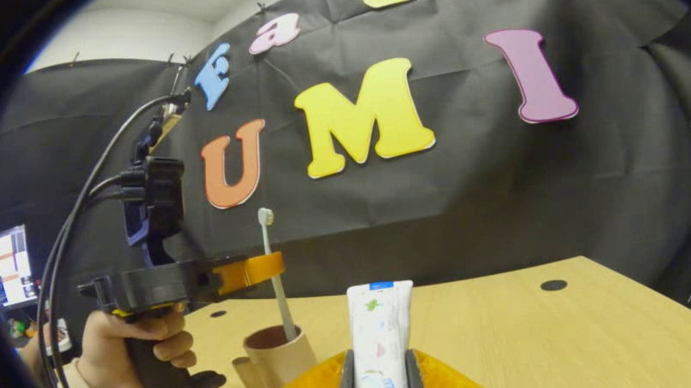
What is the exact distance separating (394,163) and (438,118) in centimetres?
16.7

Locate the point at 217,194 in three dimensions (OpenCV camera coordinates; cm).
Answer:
(-47.4, -1.2, 93.4)

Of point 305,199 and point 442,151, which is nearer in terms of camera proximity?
point 442,151

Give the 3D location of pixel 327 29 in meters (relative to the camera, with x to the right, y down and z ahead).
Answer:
(-0.093, -0.668, 0.806)

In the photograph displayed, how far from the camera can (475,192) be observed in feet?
1.86

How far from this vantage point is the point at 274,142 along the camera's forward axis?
83.4 centimetres

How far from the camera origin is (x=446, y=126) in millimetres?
599

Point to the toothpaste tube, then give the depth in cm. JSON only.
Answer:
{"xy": [378, 375], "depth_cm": 9.6}

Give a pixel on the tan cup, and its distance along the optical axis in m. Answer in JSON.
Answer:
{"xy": [277, 356], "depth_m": 0.227}

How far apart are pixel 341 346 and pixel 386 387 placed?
370mm

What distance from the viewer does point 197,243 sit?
0.97 m

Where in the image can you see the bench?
(607, 358)

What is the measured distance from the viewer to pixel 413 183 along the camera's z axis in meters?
0.64

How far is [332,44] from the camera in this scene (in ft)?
2.58

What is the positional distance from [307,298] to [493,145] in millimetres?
670

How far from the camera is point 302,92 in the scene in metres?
0.80

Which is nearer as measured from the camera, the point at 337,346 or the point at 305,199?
the point at 337,346

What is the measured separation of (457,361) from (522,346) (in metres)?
0.09

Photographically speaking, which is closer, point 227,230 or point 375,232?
point 375,232

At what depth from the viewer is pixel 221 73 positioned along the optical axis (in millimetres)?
1034
